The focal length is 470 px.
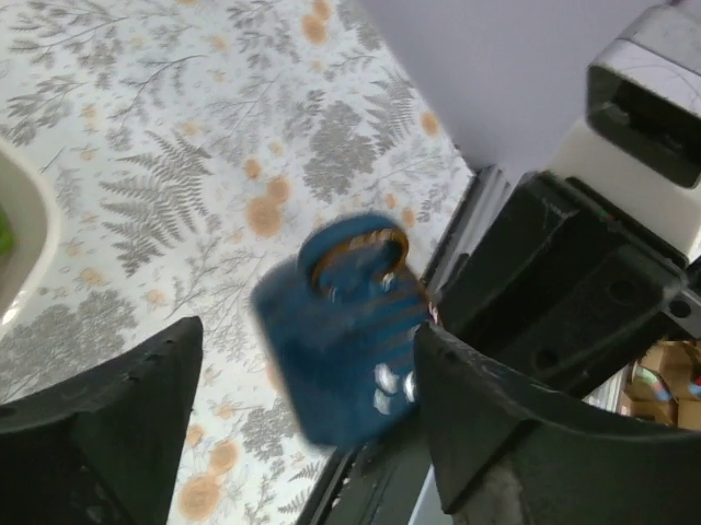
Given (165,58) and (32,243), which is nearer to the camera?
(32,243)

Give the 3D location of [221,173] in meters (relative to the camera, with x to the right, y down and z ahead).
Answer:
(-0.138, -0.095, 0.495)

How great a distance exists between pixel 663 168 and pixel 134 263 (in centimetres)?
39.8

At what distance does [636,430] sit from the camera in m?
0.068

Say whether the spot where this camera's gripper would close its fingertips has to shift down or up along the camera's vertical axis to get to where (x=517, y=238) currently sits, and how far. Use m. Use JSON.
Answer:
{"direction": "up", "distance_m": 0.029}

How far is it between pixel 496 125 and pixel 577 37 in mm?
180

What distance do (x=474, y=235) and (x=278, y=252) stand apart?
1.252 ft

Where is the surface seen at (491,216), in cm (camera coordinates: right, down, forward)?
(23.9, -8.0, 82.9)

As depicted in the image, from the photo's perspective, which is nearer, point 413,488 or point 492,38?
point 413,488

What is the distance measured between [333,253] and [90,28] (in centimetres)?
41.8

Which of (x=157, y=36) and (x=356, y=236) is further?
(x=157, y=36)

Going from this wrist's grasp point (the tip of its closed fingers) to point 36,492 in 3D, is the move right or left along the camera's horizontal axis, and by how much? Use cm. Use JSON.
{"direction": "left", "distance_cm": 2.5}

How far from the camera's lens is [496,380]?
0.095 m

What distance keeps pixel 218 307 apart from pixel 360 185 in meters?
0.266

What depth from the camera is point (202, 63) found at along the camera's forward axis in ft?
1.639

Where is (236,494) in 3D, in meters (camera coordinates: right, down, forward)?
(-0.112, 0.228, 0.448)

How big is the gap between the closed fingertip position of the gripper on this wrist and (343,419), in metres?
0.045

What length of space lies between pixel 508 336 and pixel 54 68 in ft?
1.433

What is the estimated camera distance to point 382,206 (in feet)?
2.151

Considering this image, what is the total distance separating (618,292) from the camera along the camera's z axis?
158mm

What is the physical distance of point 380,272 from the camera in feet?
0.572

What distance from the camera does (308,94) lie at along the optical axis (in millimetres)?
597

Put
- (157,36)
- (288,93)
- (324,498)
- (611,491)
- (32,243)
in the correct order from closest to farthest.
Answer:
(611,491) → (32,243) → (157,36) → (324,498) → (288,93)

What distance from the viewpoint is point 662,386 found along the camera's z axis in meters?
3.088

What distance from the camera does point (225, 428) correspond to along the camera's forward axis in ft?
1.481

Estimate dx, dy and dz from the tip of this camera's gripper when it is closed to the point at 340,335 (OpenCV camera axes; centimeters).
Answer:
(1.1, 0.5, 1.6)

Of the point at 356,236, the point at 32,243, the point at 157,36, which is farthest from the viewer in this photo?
the point at 157,36
